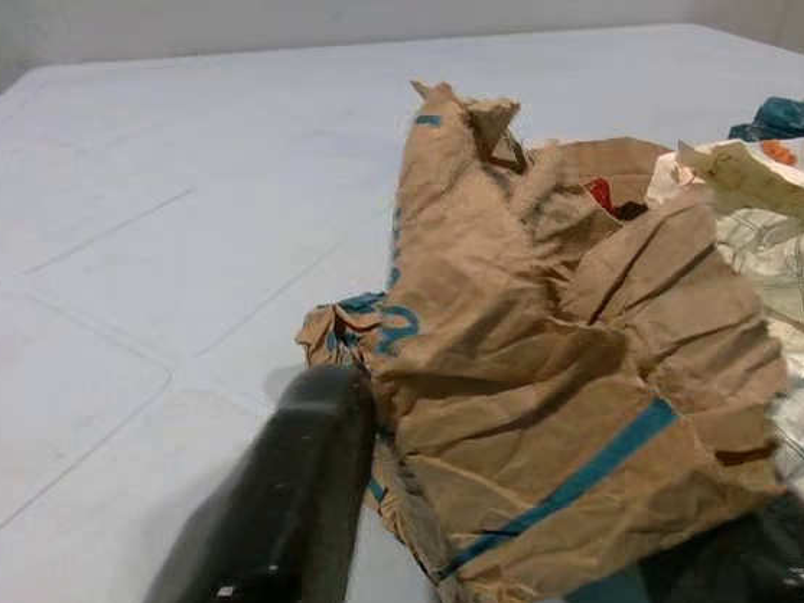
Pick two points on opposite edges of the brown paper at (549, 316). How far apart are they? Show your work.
Actual size ≈ 5.3 cm
Edges: (377, 398), (714, 238)
Size in the image = √((714 − 377)² + (398 − 238)²) = 373 px
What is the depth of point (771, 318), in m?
0.14
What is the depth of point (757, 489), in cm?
6.5
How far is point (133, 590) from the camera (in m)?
0.13
